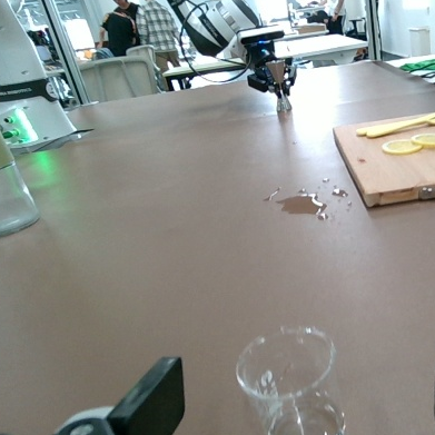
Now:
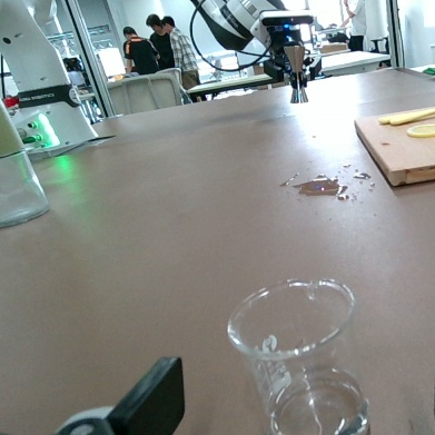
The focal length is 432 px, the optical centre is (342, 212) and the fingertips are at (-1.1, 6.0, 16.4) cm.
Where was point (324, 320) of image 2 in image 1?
[309, 359]
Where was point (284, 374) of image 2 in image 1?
[277, 398]
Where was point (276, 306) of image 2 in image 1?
[271, 349]
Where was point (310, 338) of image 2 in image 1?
[299, 373]
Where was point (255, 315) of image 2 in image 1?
[255, 358]
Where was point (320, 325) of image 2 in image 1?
[307, 362]
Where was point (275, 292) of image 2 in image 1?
[270, 338]
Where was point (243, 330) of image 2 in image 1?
[246, 372]
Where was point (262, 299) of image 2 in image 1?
[260, 346]
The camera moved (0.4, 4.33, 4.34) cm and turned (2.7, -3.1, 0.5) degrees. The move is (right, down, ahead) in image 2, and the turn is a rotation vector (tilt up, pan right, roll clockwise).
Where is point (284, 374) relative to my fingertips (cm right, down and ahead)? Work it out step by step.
Same point in image 1: (277, 398)
Lens distortion: small
Corrected for the turn = (277, 398) rotated by (-2.7, 3.1, -0.5) degrees = (301, 422)
Disparity in y = 422 - 374 = 48 px
Pixels from centre = 422 - 212 = 210 px
Depth = (focal length × move down - pixels from centre × move ahead) / disparity = (432 × 4.33 - 210 × 4.34) / 48 = (1870.56 - 911.4) / 48 = 959.16 / 48 = 20.0 cm
Right of the camera = (x - centre x) × depth / focal length = (284 - 342) × 20.0 / 432 = -2.7 cm
Down from the camera = (y - centre y) × depth / focal length = (374 - 212) × 20.0 / 432 = 7.5 cm
From the fingertips = (right, down, depth) - fingertips = (-2.7, 7.5, 20.0) - (-1.1, 6.0, 16.4) = (-1.6, 1.5, 3.6) cm
If I closed now, would that point be between the fingertips? no
